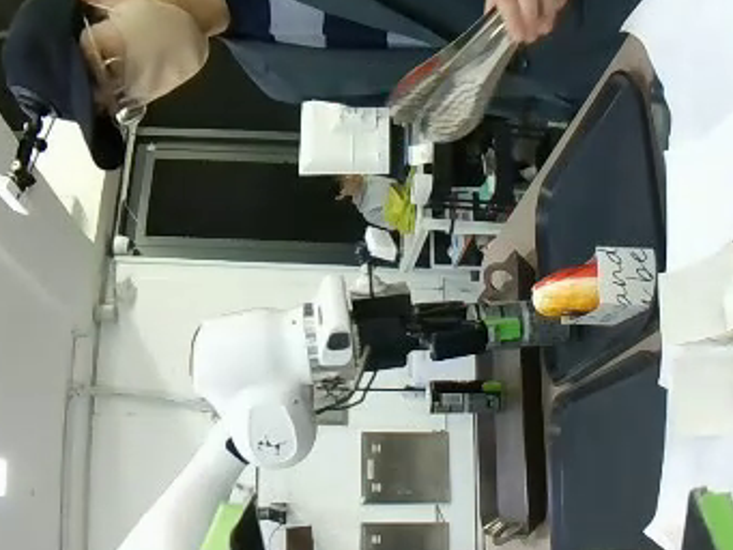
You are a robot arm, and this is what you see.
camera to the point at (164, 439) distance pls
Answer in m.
Approximately 3.774 meters.
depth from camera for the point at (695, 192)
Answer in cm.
Its depth is about 52.5 centimeters.
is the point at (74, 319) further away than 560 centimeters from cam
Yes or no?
no
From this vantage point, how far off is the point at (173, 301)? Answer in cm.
397.6 centimeters from the camera.
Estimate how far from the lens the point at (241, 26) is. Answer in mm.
It's roughly 868 millimeters from the lens.
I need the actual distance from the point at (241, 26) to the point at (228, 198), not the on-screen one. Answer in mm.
Just about 3370 millimeters.
